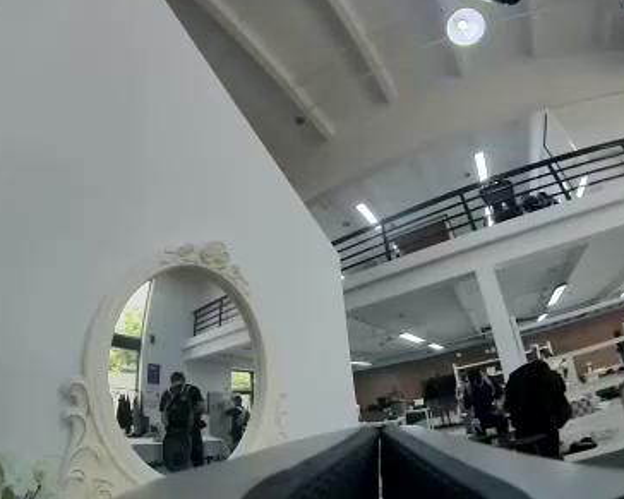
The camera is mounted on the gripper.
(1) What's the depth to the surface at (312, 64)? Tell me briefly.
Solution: Somewhere near 4.12 m.
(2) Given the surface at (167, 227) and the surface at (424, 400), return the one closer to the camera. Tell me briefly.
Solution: The surface at (167, 227) is closer.
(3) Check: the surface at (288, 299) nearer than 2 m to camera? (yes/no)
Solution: yes
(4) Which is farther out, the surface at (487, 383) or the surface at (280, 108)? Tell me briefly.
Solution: The surface at (280, 108) is the farther one.
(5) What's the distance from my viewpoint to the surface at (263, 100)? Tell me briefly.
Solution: It's about 4.55 m away.
